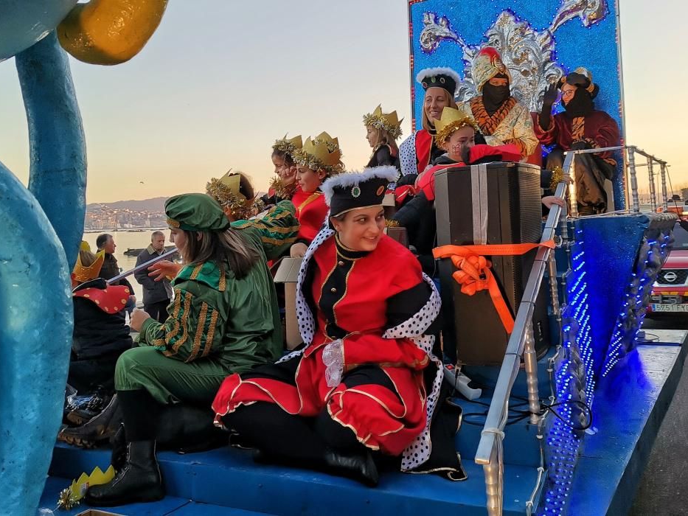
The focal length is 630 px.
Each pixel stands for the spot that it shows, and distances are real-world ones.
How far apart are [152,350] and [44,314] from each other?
2.24 metres

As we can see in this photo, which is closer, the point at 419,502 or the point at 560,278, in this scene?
the point at 419,502

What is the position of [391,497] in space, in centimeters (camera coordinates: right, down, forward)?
(20, 101, 266)

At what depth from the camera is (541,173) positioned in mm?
4496

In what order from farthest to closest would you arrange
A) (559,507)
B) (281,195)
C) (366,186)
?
(281,195), (366,186), (559,507)

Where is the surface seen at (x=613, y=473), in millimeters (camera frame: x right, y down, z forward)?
(1250, 1002, 2927)

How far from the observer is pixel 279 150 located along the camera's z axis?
5.11 m

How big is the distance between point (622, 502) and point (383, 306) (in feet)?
4.62

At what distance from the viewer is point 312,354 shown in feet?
10.5

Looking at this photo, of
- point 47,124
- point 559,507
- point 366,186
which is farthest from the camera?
point 366,186

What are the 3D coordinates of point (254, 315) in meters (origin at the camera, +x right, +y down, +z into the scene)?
(-0.49, 0.32, 3.45)

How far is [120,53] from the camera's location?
126 cm

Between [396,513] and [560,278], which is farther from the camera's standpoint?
[560,278]

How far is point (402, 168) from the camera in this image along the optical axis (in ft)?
18.6

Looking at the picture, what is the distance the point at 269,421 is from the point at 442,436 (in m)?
0.82

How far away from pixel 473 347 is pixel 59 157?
2.53m

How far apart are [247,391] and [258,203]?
2.96 m

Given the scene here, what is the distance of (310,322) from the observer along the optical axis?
3362 mm

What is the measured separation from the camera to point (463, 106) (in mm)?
8024

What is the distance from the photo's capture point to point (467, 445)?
9.99 feet

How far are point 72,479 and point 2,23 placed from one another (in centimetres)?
325

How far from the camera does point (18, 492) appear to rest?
44.2 inches

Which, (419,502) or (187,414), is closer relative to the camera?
(419,502)
